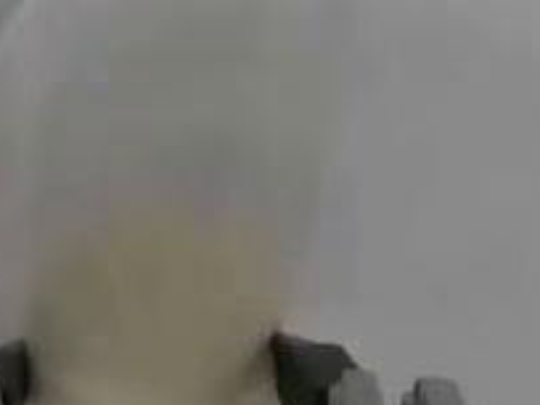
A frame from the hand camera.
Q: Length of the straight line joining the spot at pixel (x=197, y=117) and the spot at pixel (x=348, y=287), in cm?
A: 6.8 cm
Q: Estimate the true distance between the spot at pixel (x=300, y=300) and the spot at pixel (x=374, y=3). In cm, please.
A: Just about 8.7 cm.
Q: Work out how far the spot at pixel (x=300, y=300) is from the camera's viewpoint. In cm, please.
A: 26.0 cm, roughly.
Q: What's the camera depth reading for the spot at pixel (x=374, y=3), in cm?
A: It's roughly 25.3 cm from the lens.
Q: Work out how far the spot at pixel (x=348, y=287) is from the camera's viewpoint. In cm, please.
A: Approximately 26.4 cm.
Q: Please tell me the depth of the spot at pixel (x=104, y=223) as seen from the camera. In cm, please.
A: Roughly 23.7 cm.
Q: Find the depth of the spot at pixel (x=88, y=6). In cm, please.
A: 21.6 cm from the camera.
